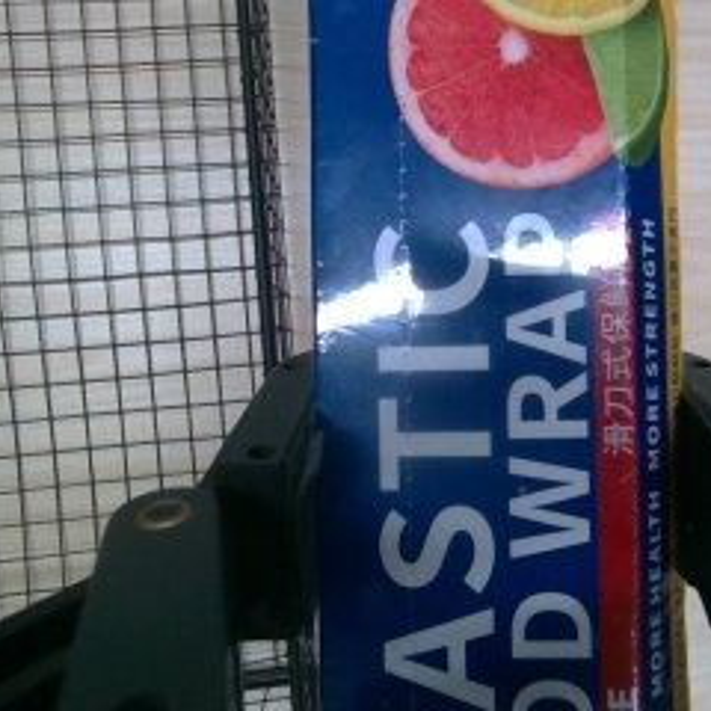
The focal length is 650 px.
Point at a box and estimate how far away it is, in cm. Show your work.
Location: (496, 208)
Endpoints: (318, 357), (676, 352)
Apparent size = sqrt((676 - 318)^2 + (357 - 352)^2) = 358 px
Real size: about 4.2 cm
Depth = focal length * real size / apparent size = 650 * 4.2 / 358 = 7.6 cm
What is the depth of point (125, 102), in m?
0.241
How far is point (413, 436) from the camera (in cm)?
7.4
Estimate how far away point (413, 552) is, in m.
0.074
